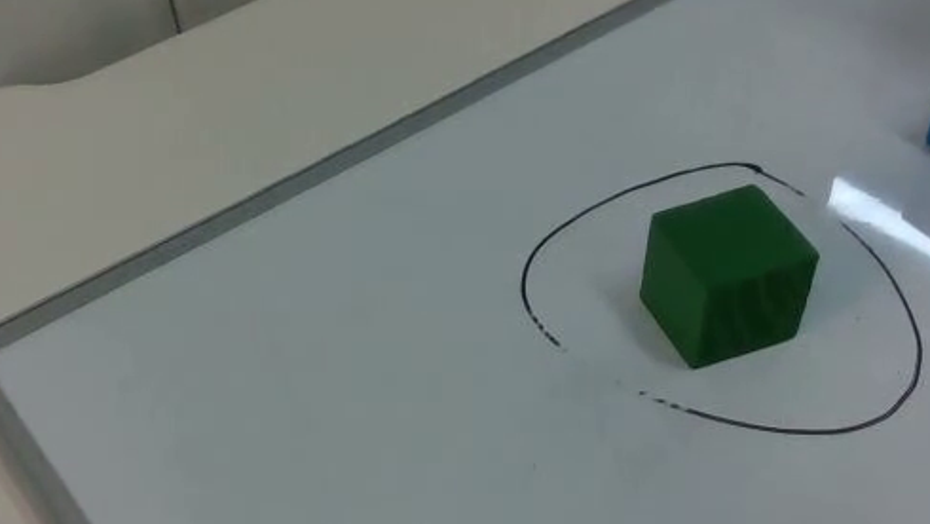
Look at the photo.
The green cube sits 46.6 centimetres from the camera.
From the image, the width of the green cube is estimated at 7.3 centimetres.
